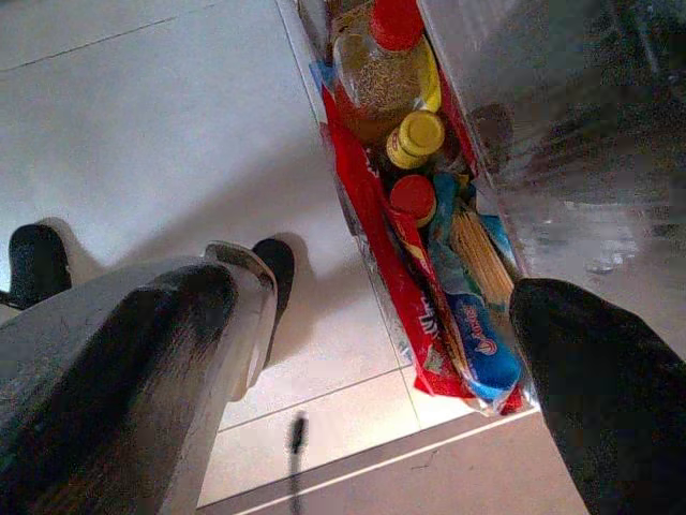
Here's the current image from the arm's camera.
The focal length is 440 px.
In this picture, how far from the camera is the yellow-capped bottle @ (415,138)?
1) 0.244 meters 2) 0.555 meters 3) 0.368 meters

3)

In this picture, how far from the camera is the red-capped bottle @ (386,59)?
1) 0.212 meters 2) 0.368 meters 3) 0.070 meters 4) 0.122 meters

2)

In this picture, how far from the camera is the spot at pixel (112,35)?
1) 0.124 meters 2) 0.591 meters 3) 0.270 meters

2)

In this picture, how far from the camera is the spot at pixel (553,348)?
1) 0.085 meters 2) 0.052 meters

1)

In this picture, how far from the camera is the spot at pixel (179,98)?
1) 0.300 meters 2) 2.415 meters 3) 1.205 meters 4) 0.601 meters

4)

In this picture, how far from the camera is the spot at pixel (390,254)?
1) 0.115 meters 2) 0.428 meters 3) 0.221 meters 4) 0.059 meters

2)

